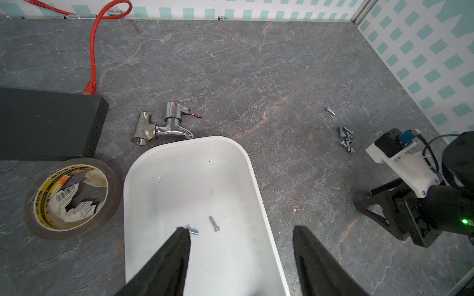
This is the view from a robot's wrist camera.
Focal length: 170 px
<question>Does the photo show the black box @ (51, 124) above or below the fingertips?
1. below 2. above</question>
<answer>2</answer>
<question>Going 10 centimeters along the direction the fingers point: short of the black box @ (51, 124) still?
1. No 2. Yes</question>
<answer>2</answer>
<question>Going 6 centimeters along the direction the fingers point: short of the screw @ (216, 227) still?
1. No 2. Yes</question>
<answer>2</answer>
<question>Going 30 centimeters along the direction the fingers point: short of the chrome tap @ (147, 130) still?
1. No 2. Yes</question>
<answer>1</answer>
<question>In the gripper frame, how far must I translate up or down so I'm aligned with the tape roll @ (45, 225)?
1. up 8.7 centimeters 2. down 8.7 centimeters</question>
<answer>2</answer>
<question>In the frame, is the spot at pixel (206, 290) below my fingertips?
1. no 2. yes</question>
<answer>2</answer>
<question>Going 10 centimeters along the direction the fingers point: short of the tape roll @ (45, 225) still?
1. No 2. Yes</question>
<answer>1</answer>
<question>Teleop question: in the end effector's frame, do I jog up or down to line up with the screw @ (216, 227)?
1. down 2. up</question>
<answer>1</answer>
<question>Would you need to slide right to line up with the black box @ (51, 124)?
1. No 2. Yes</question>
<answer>1</answer>
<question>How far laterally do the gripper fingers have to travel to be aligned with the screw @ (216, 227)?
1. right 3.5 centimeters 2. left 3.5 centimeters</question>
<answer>2</answer>
